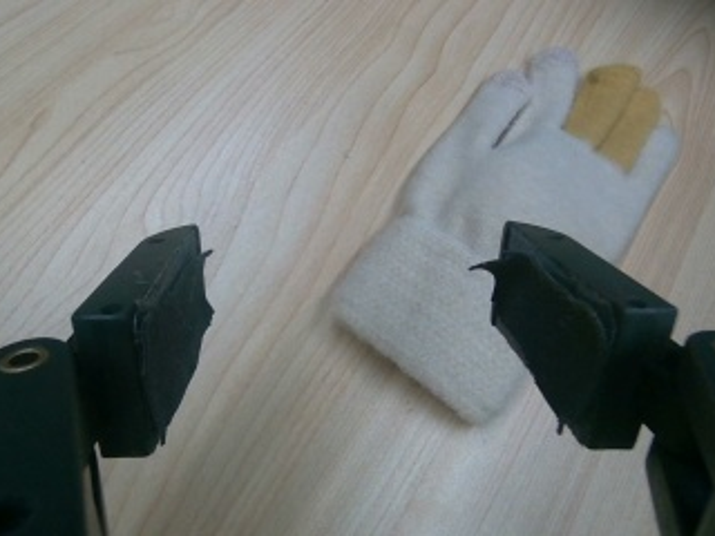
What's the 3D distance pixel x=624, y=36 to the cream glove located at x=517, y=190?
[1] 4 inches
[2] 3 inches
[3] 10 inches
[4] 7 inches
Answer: [4]
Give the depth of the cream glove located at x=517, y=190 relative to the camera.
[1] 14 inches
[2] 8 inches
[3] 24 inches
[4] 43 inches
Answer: [2]
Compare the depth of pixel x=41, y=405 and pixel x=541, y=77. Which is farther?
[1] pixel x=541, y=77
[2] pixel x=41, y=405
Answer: [1]
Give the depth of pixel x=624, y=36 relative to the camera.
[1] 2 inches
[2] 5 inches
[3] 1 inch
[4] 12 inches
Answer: [4]
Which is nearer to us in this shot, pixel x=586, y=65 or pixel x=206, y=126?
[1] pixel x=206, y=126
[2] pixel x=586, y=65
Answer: [1]
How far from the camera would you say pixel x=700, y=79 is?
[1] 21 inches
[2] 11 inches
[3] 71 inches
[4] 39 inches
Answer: [2]
